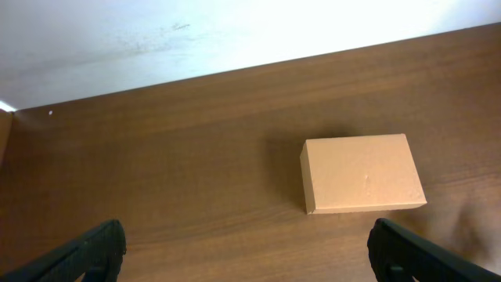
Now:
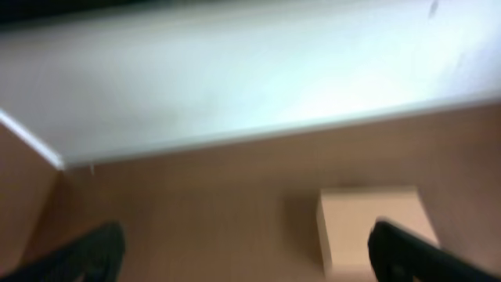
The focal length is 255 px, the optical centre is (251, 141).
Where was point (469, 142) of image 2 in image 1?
[460, 75]
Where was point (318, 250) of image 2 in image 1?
[300, 192]
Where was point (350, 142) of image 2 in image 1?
[336, 77]
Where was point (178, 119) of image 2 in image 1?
[140, 56]
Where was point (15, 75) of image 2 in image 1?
out of view
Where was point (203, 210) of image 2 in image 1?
[180, 158]
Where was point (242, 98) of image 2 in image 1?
[214, 28]
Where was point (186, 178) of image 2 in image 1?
[159, 124]
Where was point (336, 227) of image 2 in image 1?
[319, 173]
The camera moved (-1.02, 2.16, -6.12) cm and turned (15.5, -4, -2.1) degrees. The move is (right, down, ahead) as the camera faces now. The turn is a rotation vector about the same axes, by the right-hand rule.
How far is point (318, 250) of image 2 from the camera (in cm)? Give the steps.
Match in image 1: (300, 192)
Lens distortion: small
Without the rotation = (300, 192) rotated by (-15.5, 4, 2.1) degrees = (321, 274)
Shift in y = 274 - 250 = 24 px
Pixels from centre = 274 - 141 = 133 px
Depth = (focal length * move down - pixels from centre * move ahead) / shift = (255 * 2.16 - 133 * (-6.12)) / 24 = (550.8 - (-813.96)) / 24 = 1364.76 / 24 = 56.9 cm
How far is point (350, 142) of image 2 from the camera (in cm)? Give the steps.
Match in image 1: (336, 77)
Lens distortion: small
Without the rotation = (336, 77) rotated by (-15.5, 4, 2.1) degrees = (355, 150)
Shift in y = 150 - 142 = 8 px, too small to triangulate
Depth by eye ≈ 75.5 cm
